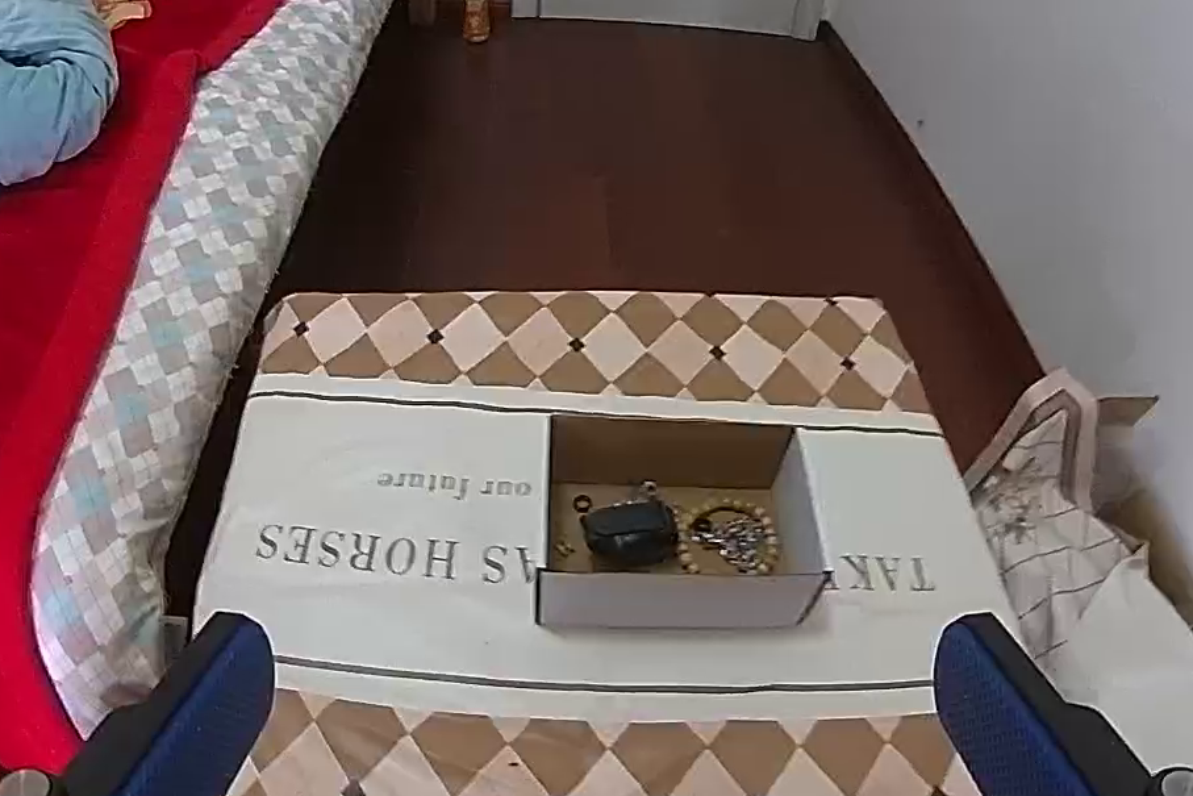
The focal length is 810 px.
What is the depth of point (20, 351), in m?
0.547
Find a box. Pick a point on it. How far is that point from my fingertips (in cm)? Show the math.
Where the fingertips would meet: at (597, 593), depth ≈ 13.1 cm
Box: at (604, 461), depth ≈ 56.7 cm
Forward = object depth − fingertip depth = 56.7 − 13.1 = 43.6 cm
Right of the fingertips ≈ 0.4 cm
Down from the fingertips ≈ 2.1 cm
Straight-line distance = √(forward² + right² + down²) = √(43.6² + 0.4² + 2.1²) = 43.7 cm
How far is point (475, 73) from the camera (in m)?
1.971
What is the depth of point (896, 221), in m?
1.670
